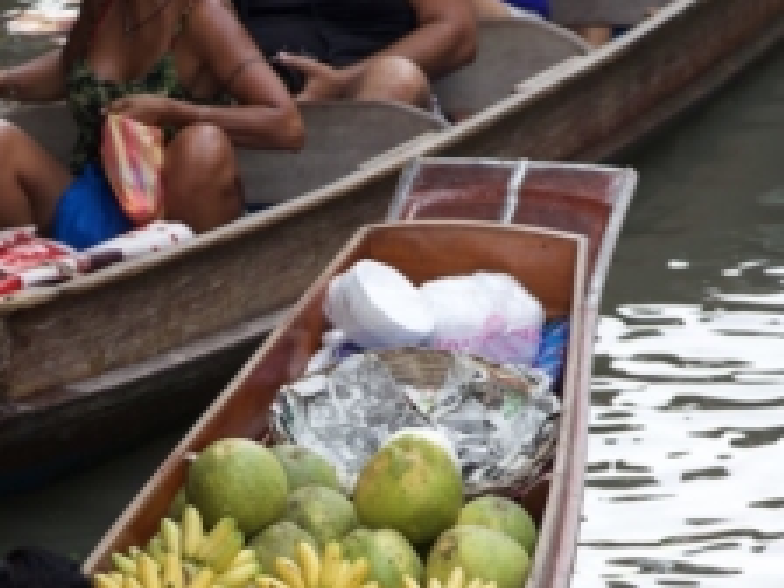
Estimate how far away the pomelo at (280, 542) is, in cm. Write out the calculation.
Edges: (260, 568), (315, 538)
Actual span ≈ 13.2 cm
Apparent span = √((315 - 260)² + (568 - 538)²) = 63 px
Focal length ≈ 5740 px
Depth = focal length × actual span / apparent span = 5740 × 13.2 / 63 = 1202.7 cm
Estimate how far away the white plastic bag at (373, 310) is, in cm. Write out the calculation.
Edges: (324, 312), (431, 312)
Actual span ≈ 25.2 cm
Apparent span = 431 - 324 = 107 px
Depth = focal length × actual span / apparent span = 5740 × 25.2 / 107 = 1351.9 cm
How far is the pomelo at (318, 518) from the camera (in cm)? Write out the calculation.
Edges: (287, 514), (356, 514)
Actual span ≈ 14.8 cm
Apparent span = 356 - 287 = 69 px
Depth = focal length × actual span / apparent span = 5740 × 14.8 / 69 = 1231.2 cm
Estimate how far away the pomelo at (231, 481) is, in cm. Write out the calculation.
Edges: (185, 488), (290, 488)
Actual span ≈ 21.9 cm
Apparent span = 290 - 185 = 105 px
Depth = focal length × actual span / apparent span = 5740 × 21.9 / 105 = 1197.2 cm
